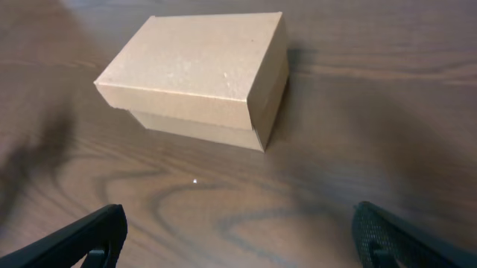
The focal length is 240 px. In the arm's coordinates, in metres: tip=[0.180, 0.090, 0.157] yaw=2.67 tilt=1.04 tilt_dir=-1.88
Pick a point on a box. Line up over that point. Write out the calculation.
Box: at (196, 74)
Going straight down, the gripper lands at: (283, 264)
Offset right in the image ≈ -0.060 m
Offset up in the image ≈ 0.161 m
Image right, in the arm's axes = (cos(yaw), sin(yaw)) = (cos(2.67), sin(2.67)) = (-0.891, 0.454)
Image up, in the arm's axes = (-sin(yaw), cos(yaw)) = (-0.454, -0.891)
Move = offset right × image right + offset up × image up = -0.060 × (-0.891, 0.454) + 0.161 × (-0.454, -0.891) = (-0.020, -0.171) m
Target = tip + move = (0.180, 0.090) + (-0.020, -0.171) = (0.160, -0.081) m
Distance to move = √((-0.020)² + (-0.171)²) = 0.172 m
Lined up before the move (within 0.02 m)? 0.172 ≥ 0.02, so no
